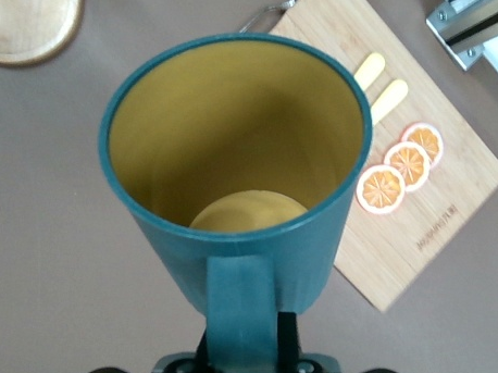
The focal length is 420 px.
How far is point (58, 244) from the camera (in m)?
0.438
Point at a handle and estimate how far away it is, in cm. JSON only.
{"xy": [240, 293], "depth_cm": 11.3}
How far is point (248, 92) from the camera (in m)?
0.166
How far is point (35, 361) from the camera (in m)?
0.436
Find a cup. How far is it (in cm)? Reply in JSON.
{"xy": [236, 137], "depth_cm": 18.6}
